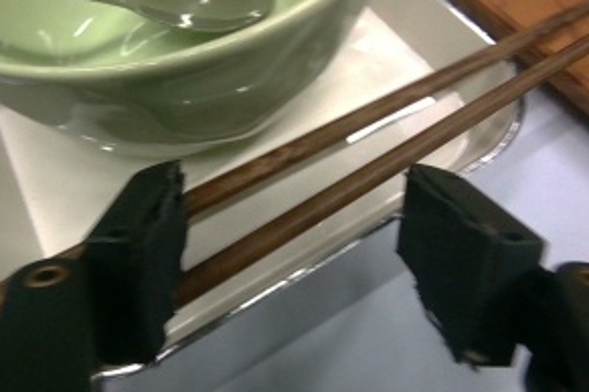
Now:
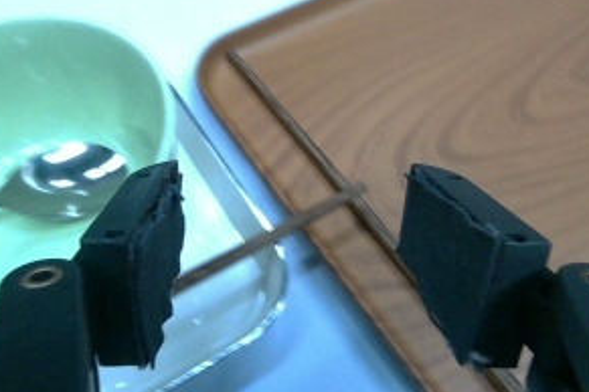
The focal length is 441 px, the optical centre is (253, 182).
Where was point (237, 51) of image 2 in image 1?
out of view
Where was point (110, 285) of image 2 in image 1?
on the gripper
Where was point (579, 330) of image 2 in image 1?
on the gripper
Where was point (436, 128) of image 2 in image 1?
out of view
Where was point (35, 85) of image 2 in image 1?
out of view
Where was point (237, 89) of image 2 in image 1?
out of view
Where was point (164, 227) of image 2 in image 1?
on the gripper
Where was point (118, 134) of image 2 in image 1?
out of view
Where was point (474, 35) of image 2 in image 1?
out of view
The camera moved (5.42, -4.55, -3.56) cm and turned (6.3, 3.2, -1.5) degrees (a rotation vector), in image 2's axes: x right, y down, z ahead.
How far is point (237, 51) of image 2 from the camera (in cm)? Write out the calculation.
Same point in image 1: out of view, so can't triangulate
Depth by eye: about 24.4 cm
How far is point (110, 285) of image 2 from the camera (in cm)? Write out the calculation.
Same point in image 1: it moves with the camera, so can't triangulate
Depth by eye: about 7.3 cm
